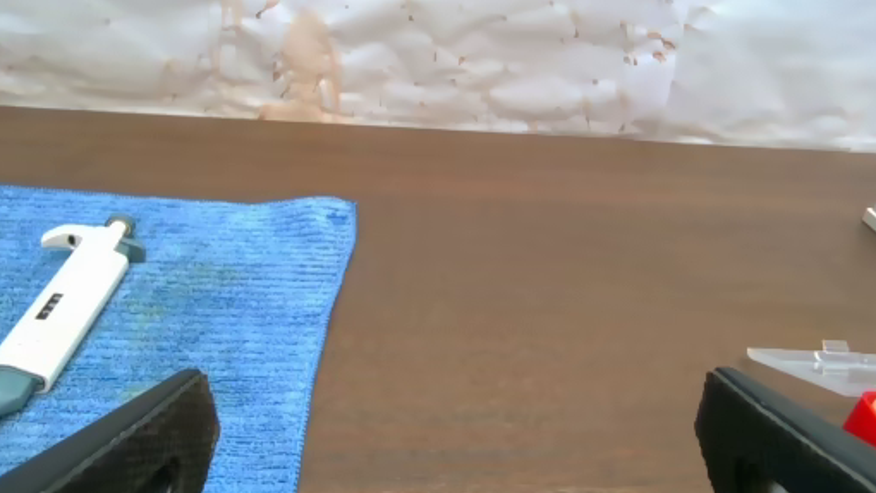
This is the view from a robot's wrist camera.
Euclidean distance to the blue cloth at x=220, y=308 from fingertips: 28.6 centimetres
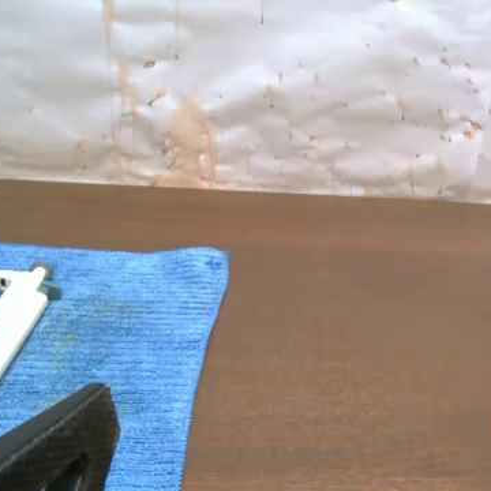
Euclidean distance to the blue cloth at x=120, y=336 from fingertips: 28.7 centimetres
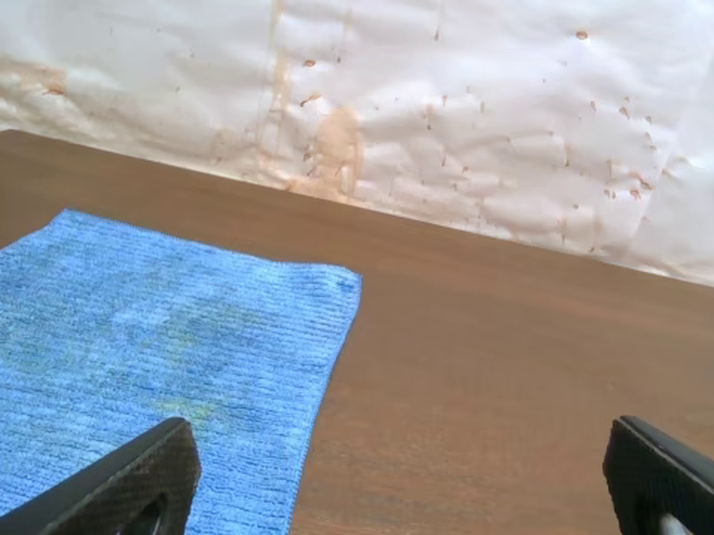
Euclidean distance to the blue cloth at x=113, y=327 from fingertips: 31.5 centimetres
